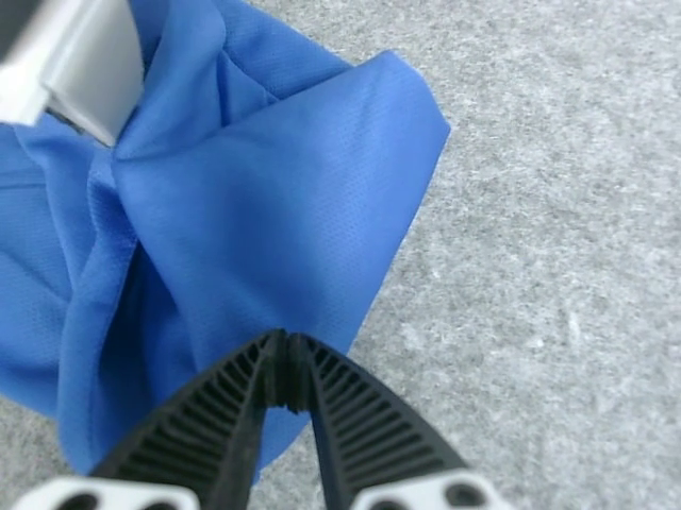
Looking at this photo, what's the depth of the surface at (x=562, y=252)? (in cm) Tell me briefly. Estimated at 17.5 cm.
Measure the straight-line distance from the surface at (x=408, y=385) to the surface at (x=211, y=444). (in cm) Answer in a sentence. I get 9.0 cm.
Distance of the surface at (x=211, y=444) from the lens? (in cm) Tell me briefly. About 8.8 cm from the camera.
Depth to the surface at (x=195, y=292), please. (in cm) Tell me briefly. Roughly 14.1 cm from the viewpoint.
